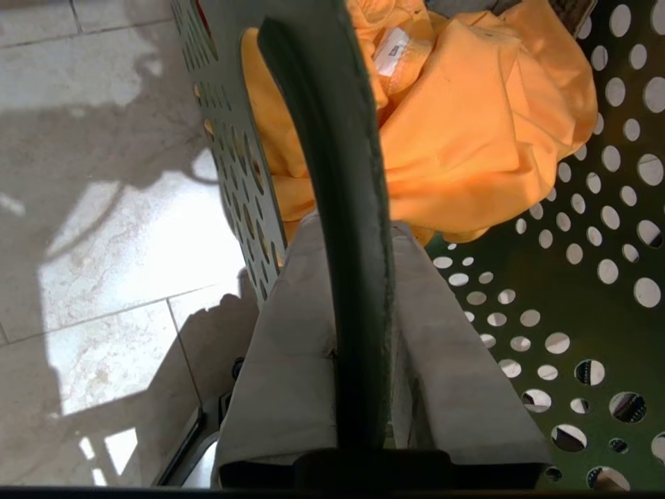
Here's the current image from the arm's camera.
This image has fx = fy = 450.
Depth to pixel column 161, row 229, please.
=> About 24.7 inches.
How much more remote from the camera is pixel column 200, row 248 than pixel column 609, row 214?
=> About 15.5 inches.
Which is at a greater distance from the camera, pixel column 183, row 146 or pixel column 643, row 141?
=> Pixel column 183, row 146.
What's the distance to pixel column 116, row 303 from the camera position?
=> About 24.4 inches.
